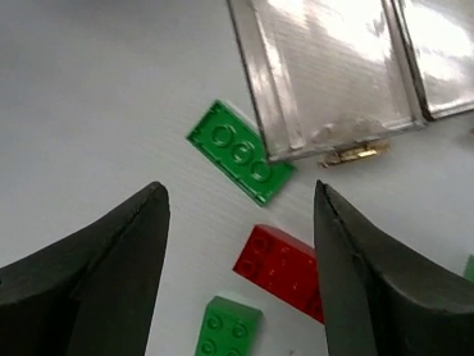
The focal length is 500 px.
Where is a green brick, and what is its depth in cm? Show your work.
Pixel: (231, 322)
Edge pixels: (200, 330), (251, 345)
Span in pixels = √((251 − 200)² + (345 − 330)²) = 53 px
Physical span ≈ 3.3 cm
Distance from the camera = focal length × physical span ÷ span in pixels = 500 × 3.3 ÷ 53 = 31.1 cm
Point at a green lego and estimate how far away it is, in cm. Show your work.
Pixel: (223, 136)
Edge pixels: (202, 118), (280, 188)
Span in pixels = √((280 − 202)² + (188 − 118)²) = 105 px
Physical span ≈ 6.5 cm
Distance from the camera = focal length × physical span ÷ span in pixels = 500 × 6.5 ÷ 105 = 31.0 cm
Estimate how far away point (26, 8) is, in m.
0.346
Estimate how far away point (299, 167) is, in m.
0.307
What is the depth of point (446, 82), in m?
0.287
